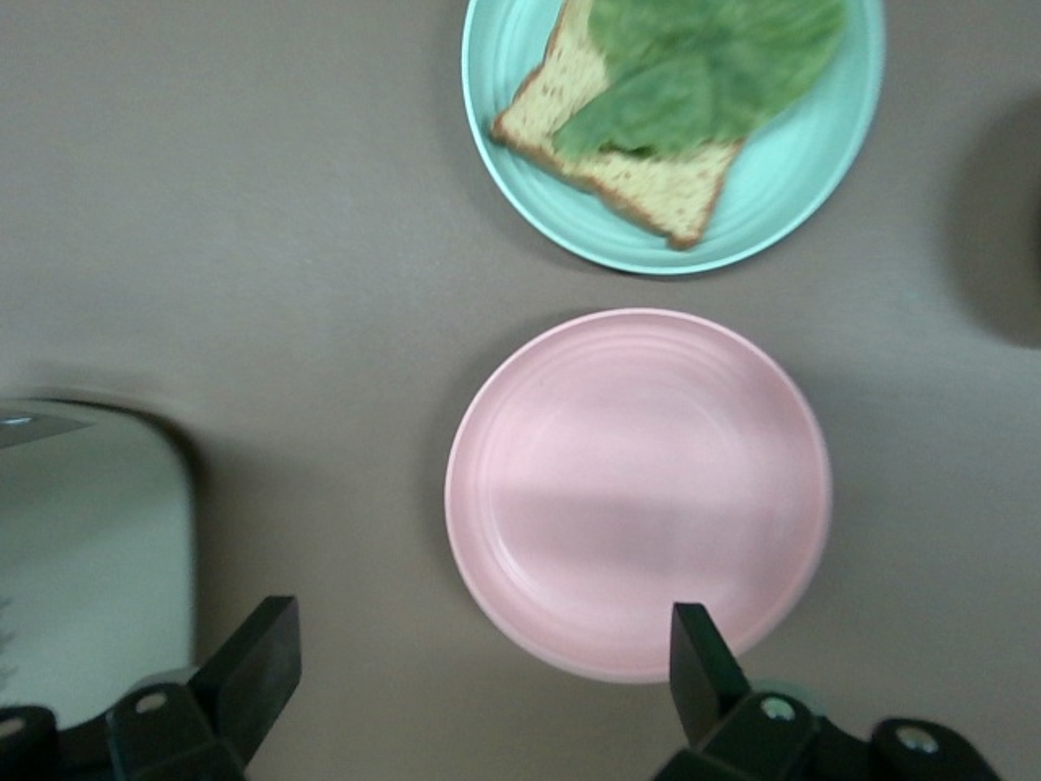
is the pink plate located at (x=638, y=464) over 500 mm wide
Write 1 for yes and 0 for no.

0

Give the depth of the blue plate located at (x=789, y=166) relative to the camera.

315 mm

